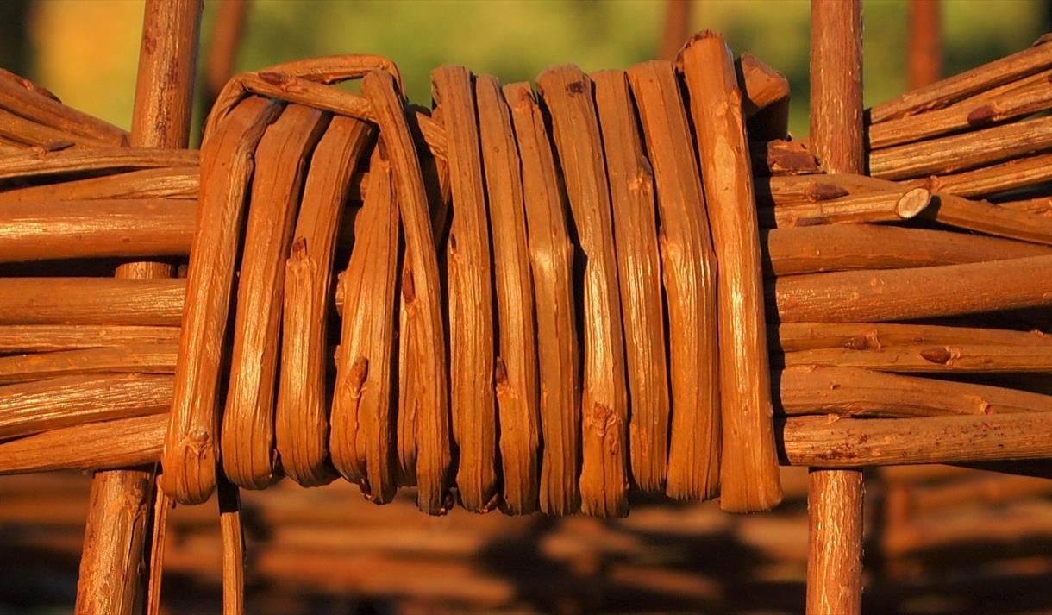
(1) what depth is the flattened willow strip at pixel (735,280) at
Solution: About 0.339 meters from the camera.
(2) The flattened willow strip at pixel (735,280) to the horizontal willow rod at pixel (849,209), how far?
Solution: 0.034 meters
